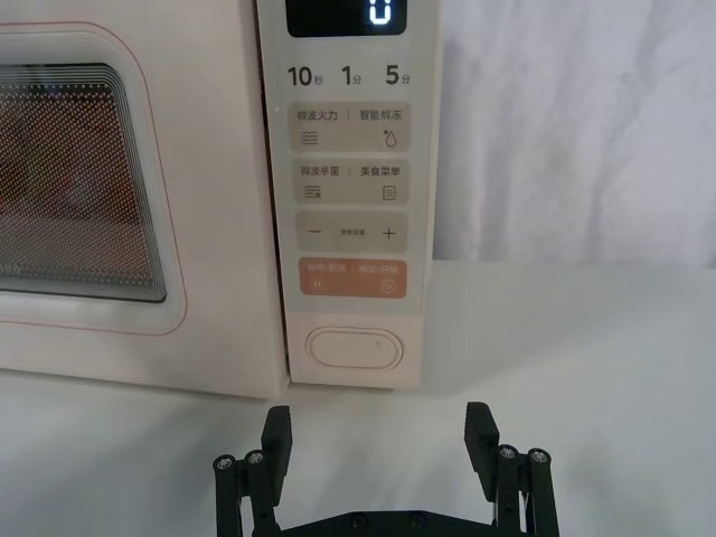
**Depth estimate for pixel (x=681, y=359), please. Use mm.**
316 millimetres

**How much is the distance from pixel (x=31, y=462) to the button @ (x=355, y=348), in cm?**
18.6 centimetres

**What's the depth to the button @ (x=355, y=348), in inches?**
10.2 inches

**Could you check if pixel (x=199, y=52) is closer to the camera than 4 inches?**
no

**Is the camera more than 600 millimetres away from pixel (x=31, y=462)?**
no

